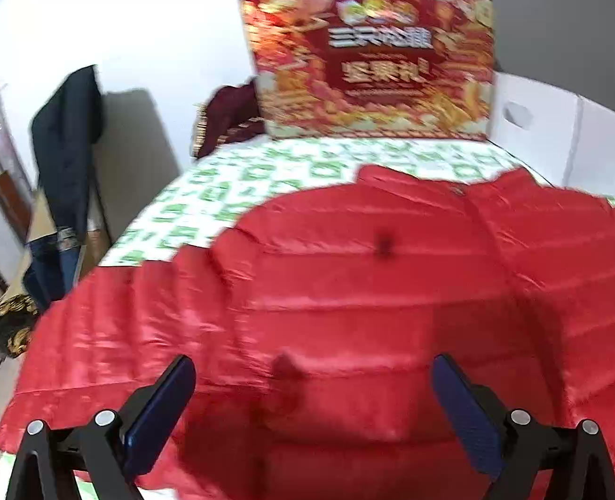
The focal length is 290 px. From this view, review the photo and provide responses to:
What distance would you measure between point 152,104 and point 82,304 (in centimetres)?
64.0

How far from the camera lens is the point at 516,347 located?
0.129 metres

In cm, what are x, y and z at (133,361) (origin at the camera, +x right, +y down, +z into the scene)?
(-10.8, 6.5, 14.6)

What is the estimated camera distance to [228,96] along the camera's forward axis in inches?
20.76

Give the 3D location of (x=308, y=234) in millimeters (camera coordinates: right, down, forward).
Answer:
(0, -11, 206)

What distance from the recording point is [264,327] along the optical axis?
16.4 cm

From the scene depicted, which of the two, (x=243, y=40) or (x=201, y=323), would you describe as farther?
(x=243, y=40)

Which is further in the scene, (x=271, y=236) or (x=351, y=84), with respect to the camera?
(x=351, y=84)

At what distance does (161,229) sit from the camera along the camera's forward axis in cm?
29.5

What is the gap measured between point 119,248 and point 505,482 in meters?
0.359

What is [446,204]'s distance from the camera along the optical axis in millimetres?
226

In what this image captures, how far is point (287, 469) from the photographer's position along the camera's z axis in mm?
101

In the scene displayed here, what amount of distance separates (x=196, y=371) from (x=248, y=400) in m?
0.037

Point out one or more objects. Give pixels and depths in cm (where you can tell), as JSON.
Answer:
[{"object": "white box", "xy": [567, 129]}, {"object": "red gift box", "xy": [369, 63], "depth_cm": 35.5}, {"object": "desk", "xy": [266, 176], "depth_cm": 35.4}]

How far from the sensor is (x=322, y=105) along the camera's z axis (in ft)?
1.345

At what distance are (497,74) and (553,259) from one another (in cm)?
36.0

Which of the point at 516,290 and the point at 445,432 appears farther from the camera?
the point at 516,290

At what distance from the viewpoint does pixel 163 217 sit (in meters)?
0.316
